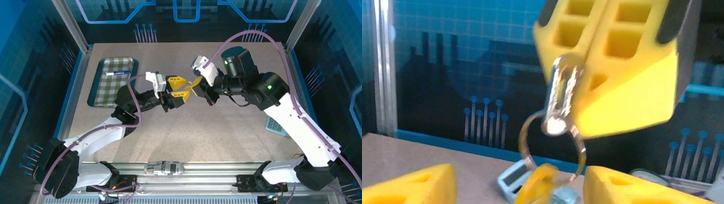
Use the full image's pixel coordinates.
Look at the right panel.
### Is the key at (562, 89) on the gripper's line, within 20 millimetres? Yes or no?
no

